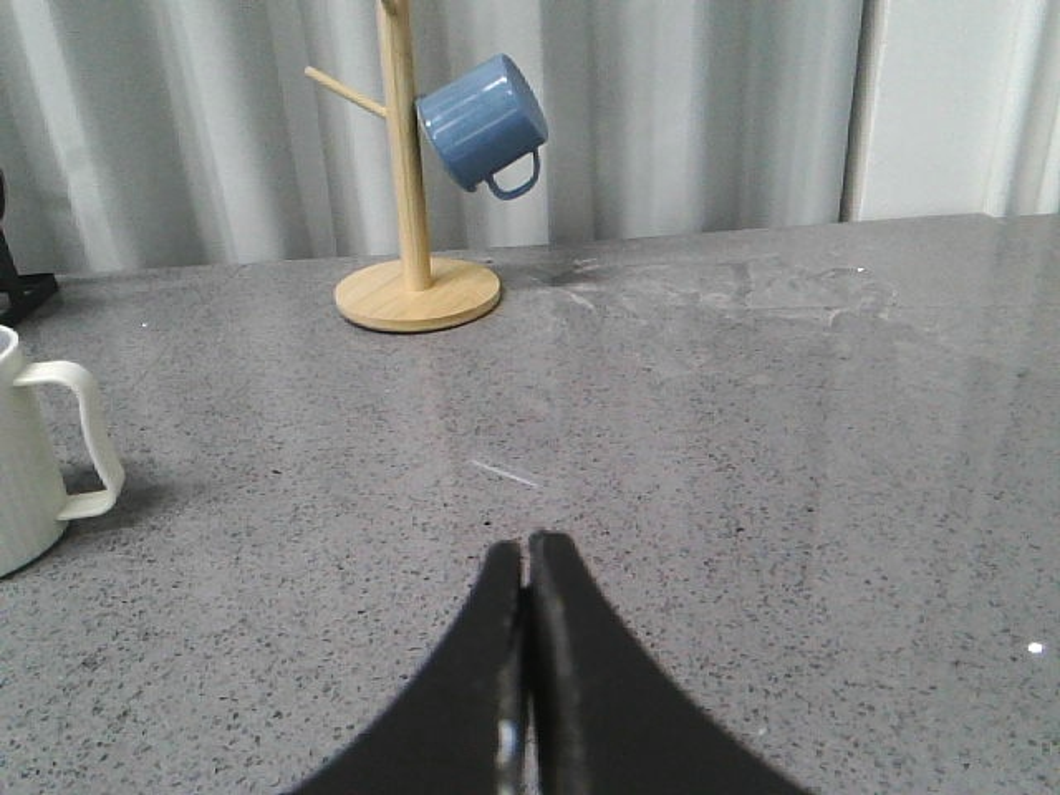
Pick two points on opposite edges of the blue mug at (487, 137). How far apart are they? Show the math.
Actual size ≈ 7.9 cm
Edges: (443, 162), (540, 107)
Apparent size = sqrt((540 - 443)^2 + (162 - 107)^2) = 112 px
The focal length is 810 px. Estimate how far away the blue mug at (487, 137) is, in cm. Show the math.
Distance from the camera = focal length * actual size / apparent size = 810 * 7.9 / 112 = 57.1 cm
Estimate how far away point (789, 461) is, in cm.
41.1
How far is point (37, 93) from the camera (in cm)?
68.9
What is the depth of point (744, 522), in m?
0.369
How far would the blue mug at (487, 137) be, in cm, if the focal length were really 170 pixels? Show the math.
Distance from the camera = focal length * actual size / apparent size = 170 * 7.9 / 112 = 12.0 cm
